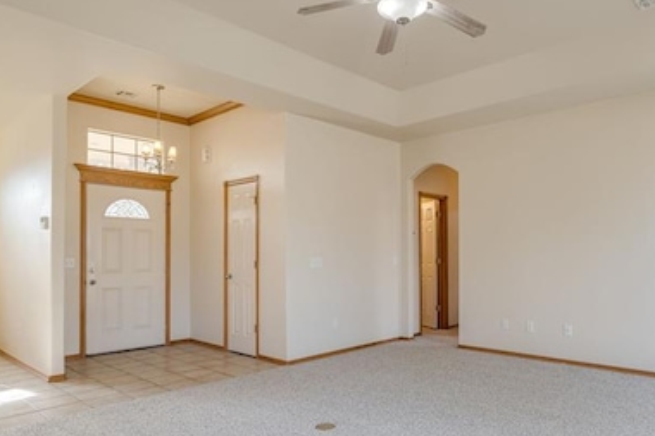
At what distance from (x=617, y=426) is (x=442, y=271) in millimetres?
5276

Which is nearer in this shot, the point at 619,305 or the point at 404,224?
the point at 619,305

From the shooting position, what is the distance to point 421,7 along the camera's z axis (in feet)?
10.5

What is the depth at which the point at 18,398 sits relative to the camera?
4.66m

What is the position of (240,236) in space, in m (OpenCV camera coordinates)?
(-1.08, 0.27, 6.52)

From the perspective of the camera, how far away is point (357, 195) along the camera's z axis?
262 inches

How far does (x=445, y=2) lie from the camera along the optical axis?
4042 mm

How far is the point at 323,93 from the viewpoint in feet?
18.1

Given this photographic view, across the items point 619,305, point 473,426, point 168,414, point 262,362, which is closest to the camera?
point 473,426

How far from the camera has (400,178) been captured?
23.8 ft

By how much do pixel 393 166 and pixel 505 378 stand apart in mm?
3594

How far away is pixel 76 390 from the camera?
16.0 ft

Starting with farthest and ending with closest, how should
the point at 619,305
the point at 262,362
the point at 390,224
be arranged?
the point at 390,224, the point at 262,362, the point at 619,305

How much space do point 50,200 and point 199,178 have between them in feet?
7.42

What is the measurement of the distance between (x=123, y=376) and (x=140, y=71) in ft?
10.1

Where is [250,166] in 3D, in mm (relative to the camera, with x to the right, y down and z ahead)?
(-918, -625, 6408)

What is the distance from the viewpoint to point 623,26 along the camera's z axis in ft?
14.0

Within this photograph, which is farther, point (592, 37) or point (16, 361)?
point (16, 361)

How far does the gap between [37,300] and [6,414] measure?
1.72 m

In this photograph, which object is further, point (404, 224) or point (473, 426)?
point (404, 224)

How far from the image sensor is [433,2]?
3.22 metres

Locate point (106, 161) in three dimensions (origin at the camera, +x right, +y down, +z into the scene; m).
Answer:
(-2.86, -0.71, 6.98)

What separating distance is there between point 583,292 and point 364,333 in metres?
2.85
